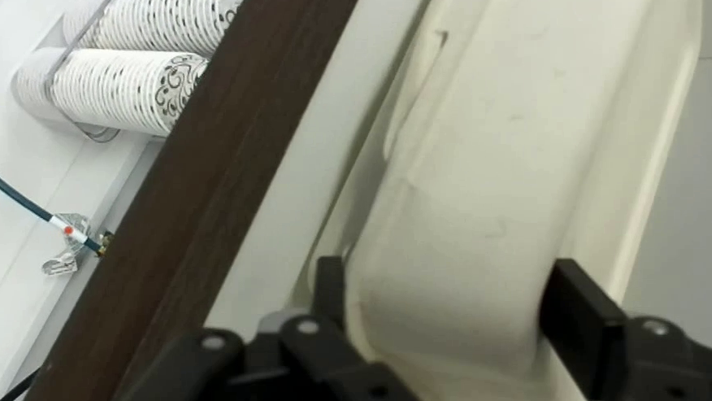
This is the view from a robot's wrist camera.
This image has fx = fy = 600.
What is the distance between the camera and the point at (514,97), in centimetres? 16.1
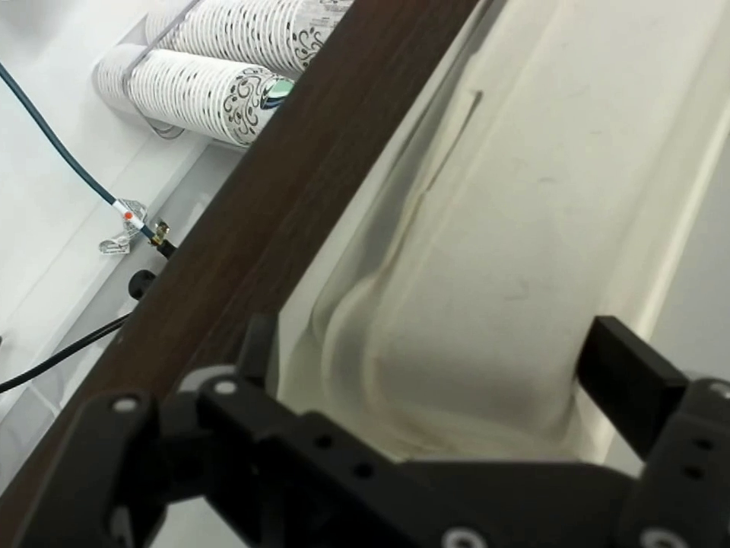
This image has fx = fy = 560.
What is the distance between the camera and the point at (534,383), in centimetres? 15.0
